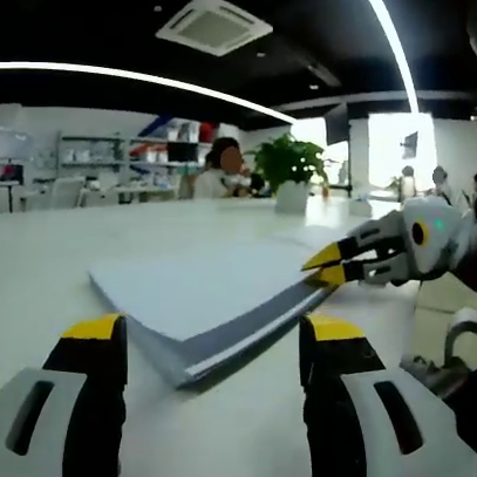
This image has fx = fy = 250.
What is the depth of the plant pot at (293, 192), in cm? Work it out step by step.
Actual size ≈ 12.7 cm
Edge pixels: (276, 196), (307, 199)
Size in pixels = √((307 − 276)² + (199 − 196)²) = 31 px
Distance from the camera = focal length × actual size / size in pixels = 250 × 12.7 / 31 = 102.4 cm
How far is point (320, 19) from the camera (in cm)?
209.2
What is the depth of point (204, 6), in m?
1.677
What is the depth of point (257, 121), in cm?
626.6
